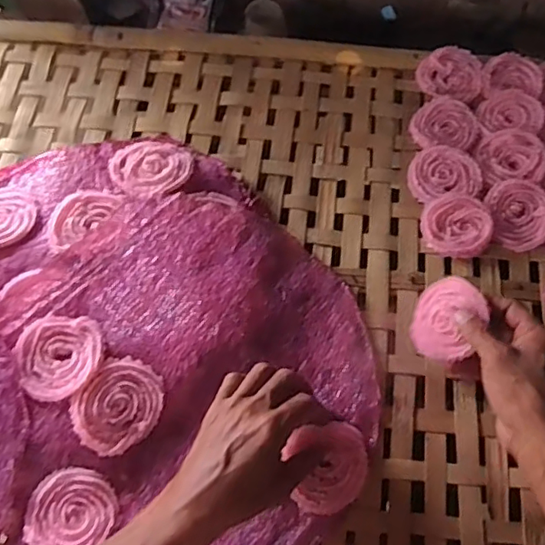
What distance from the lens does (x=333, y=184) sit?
0.601 meters

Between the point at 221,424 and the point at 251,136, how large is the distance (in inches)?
12.59

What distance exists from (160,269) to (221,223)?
7.2 cm

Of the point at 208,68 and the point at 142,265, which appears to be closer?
the point at 142,265

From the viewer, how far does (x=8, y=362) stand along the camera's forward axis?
522 millimetres

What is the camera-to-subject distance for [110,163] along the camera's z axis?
0.603m

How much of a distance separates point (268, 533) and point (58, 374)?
224 mm

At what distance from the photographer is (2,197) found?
0.608 m

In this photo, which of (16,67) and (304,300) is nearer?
(304,300)

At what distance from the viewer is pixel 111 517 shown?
50.2 centimetres

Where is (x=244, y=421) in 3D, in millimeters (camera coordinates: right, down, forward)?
(-19, 113, 442)

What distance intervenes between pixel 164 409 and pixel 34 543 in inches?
5.40

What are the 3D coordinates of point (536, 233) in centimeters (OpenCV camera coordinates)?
(27.2, -4.0, 54.7)

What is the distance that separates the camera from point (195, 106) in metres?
0.648

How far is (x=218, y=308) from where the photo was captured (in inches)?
21.07

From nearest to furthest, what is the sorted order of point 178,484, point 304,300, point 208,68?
point 178,484 → point 304,300 → point 208,68

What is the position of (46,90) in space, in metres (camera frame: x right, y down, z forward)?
(-0.251, -0.208, 0.670)

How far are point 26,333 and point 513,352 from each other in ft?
1.364

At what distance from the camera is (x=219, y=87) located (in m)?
0.651

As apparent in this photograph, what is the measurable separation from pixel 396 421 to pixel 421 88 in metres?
0.374

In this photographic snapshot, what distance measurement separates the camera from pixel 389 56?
64.3 cm

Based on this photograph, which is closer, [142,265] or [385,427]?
[385,427]

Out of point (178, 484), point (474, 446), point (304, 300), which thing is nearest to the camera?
point (178, 484)
